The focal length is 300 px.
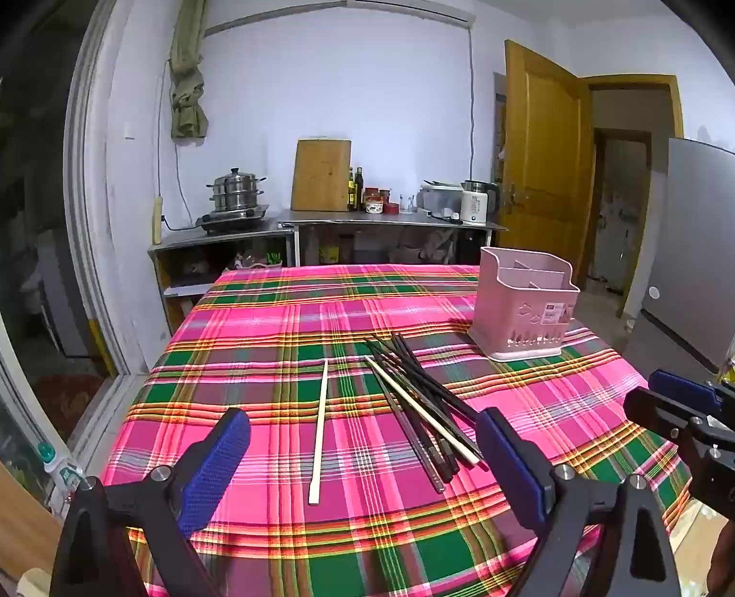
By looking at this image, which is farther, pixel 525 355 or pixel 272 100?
pixel 272 100

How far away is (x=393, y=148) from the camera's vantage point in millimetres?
1668

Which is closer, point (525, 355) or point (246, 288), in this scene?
point (525, 355)

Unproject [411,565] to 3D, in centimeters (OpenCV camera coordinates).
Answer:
(3.3, 19.1, 14.7)

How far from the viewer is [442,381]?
13.56 inches

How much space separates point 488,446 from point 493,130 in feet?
7.158

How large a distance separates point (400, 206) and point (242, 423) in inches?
68.42

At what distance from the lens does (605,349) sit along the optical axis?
0.408m

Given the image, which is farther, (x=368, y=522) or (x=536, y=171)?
(x=536, y=171)

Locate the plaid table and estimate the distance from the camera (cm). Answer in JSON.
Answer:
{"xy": [282, 299], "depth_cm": 54.9}

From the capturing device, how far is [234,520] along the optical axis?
17.0 cm

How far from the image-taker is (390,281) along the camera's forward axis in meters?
0.656

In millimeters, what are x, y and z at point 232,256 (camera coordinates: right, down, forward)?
(-702, -231, 1429)

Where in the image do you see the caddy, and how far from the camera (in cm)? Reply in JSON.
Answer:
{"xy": [525, 309], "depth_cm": 35.7}

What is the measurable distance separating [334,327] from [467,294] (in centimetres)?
31.0

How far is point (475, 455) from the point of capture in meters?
0.238

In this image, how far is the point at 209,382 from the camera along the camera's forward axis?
0.316m

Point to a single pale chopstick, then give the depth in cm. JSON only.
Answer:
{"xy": [319, 429], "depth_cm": 26.8}

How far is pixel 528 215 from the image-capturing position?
158.3 centimetres

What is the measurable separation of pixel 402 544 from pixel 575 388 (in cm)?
31.3

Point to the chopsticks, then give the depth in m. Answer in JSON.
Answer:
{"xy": [417, 395], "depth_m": 0.320}
